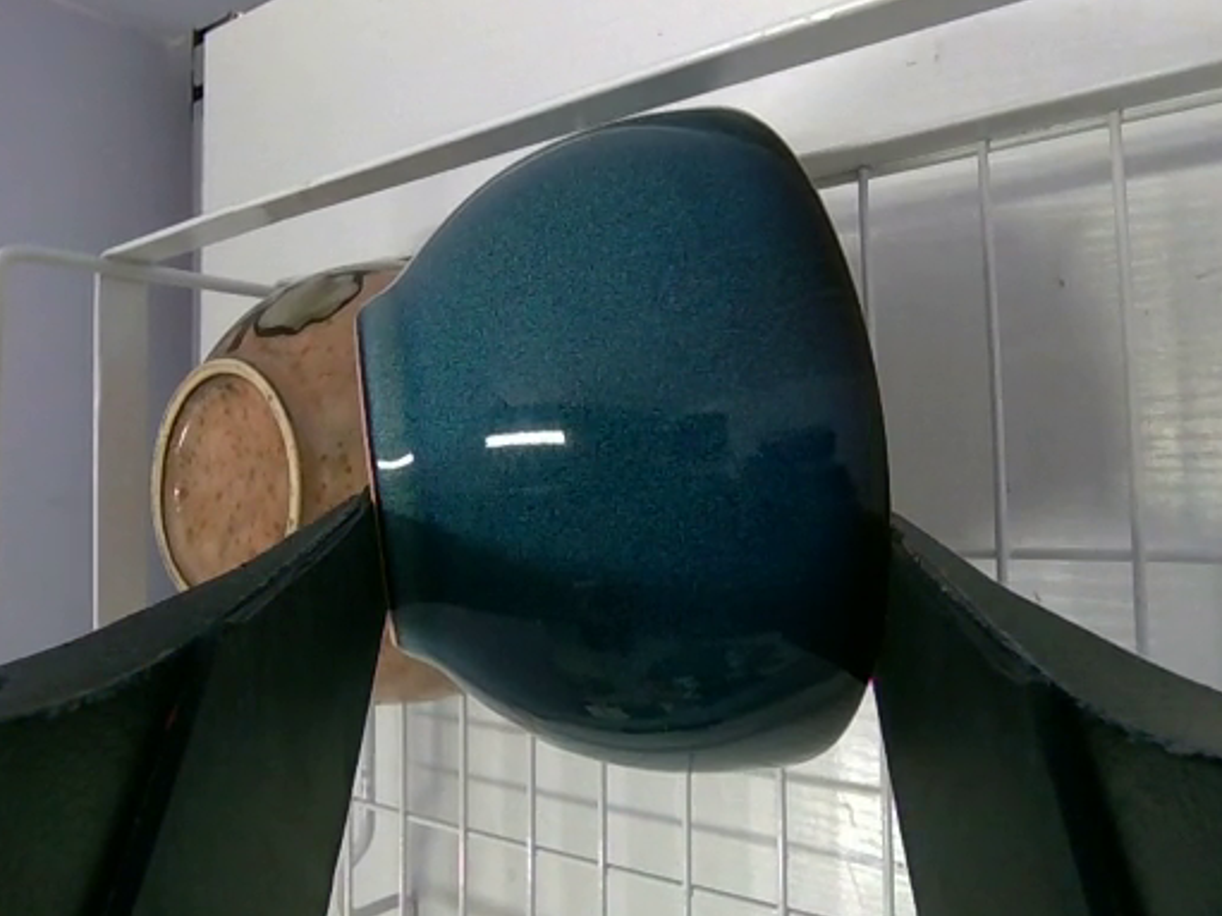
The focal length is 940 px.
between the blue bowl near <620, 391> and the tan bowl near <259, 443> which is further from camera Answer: The tan bowl
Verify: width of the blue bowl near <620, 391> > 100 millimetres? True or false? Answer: False
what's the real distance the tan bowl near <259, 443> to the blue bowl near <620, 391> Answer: 14.3 centimetres
